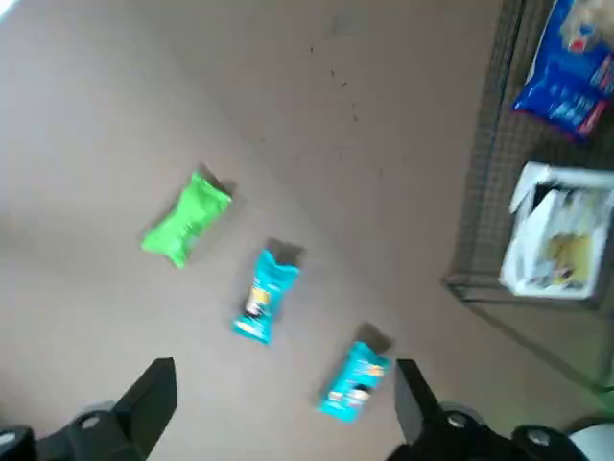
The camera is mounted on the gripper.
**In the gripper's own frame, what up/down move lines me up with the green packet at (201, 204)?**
up 53 millimeters

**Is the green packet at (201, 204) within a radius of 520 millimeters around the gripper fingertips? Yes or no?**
yes

